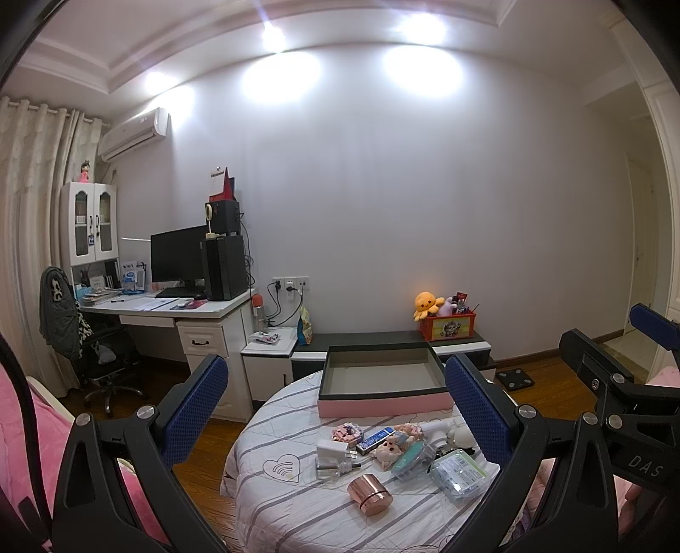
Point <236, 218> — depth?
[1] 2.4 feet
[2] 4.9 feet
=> 2
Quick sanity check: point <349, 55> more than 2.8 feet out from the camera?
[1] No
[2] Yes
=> 2
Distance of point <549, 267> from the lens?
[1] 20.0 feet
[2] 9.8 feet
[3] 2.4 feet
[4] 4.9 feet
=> 4
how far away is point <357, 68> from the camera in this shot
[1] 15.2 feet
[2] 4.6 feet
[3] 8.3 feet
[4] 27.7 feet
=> 2
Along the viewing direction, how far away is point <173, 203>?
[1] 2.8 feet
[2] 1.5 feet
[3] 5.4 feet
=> 3
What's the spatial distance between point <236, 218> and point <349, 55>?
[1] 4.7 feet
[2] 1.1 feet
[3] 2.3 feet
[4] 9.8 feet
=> 1
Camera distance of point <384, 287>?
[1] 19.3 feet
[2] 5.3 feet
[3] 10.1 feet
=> 2
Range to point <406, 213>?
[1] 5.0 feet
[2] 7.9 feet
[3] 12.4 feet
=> 1
